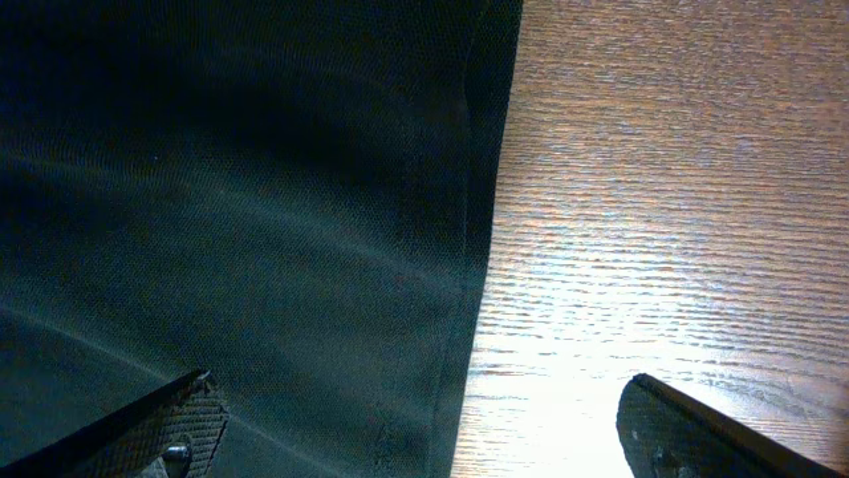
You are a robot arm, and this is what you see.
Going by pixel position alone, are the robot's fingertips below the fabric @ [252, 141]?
Yes.
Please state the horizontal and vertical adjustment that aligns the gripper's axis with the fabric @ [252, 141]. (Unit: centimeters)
5.1 cm to the left; 4.4 cm up.
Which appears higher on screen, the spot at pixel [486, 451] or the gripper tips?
The gripper tips.
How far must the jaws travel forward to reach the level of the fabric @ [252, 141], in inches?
Approximately 2.3 in.
